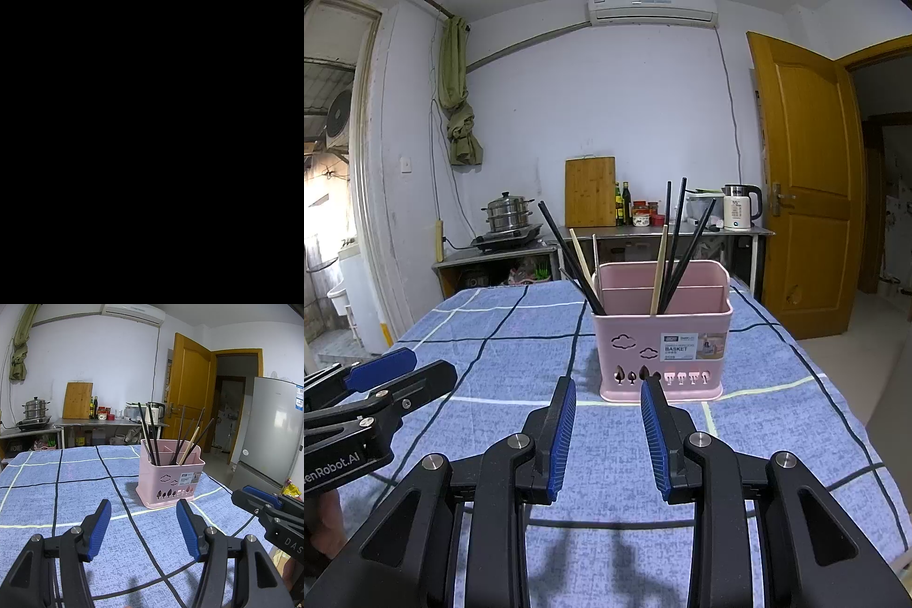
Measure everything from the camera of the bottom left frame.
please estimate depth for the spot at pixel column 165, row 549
The camera is 21.4 centimetres from the spot at pixel column 165, row 549.
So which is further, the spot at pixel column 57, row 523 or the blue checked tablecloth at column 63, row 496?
I think the blue checked tablecloth at column 63, row 496.
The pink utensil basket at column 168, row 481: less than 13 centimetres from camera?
no
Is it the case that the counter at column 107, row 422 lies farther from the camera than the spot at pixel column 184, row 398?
no
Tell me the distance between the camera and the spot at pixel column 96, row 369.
The spot at pixel column 96, row 369 sits about 138.8 centimetres away.
